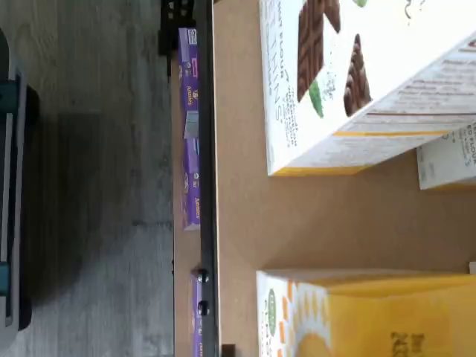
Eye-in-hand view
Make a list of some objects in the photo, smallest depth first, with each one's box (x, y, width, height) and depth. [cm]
1. white cookie box: [260, 0, 216, 175], 10.7 cm
2. white cookie box: [417, 124, 59, 66], 24.6 cm
3. purple box: [190, 274, 13, 83], 67.9 cm
4. purple box: [182, 138, 18, 93], 70.4 cm
5. purple box: [178, 28, 21, 110], 72.8 cm

